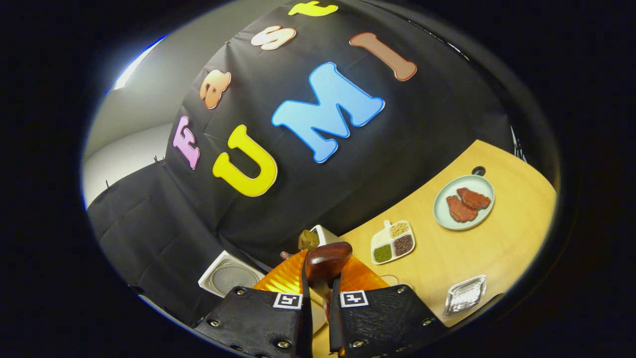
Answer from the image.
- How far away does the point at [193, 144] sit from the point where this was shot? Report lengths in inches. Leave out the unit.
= 25.6
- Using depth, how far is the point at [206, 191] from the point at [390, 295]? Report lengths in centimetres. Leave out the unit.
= 95.4
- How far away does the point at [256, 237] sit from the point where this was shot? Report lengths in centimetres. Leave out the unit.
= 75.8
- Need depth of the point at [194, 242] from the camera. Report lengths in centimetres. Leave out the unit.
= 70.7
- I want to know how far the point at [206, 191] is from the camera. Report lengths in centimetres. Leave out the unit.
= 73.2
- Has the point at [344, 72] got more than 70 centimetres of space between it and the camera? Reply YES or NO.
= NO
